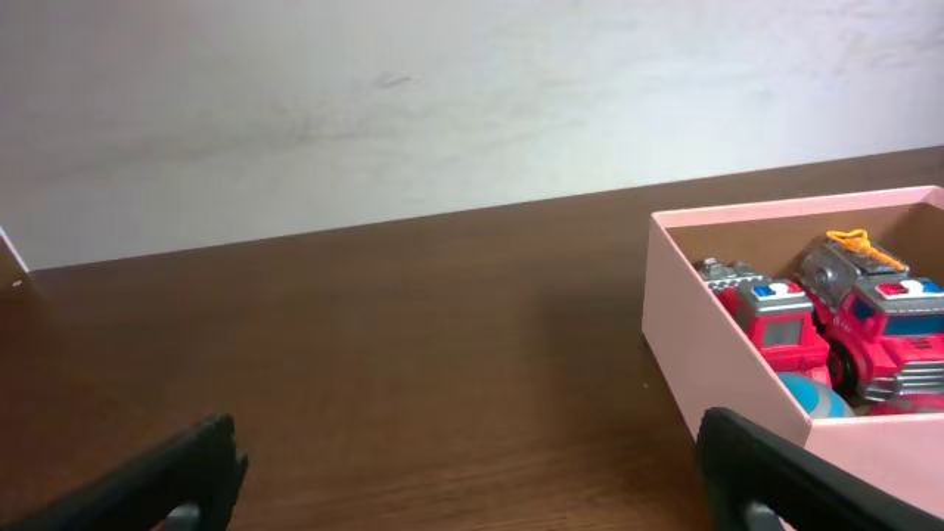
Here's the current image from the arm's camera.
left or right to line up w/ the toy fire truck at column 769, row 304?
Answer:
Right.
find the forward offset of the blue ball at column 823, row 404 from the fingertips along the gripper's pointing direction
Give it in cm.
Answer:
11.3 centimetres.
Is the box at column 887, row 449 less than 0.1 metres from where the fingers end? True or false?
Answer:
False.
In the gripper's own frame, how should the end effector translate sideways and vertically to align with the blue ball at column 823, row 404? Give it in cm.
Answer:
17.7 centimetres to the right, 9.5 centimetres down.
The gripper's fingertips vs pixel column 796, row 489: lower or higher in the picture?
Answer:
Higher.
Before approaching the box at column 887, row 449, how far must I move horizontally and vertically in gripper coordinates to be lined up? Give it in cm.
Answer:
15.2 centimetres to the right, 6.4 centimetres down.
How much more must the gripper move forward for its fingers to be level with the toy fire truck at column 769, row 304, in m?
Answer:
0.164 metres.
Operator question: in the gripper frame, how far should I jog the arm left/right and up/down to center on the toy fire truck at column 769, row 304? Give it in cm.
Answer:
16.9 centimetres to the right, 6.7 centimetres down.
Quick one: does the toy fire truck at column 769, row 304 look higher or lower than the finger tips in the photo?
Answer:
Higher.
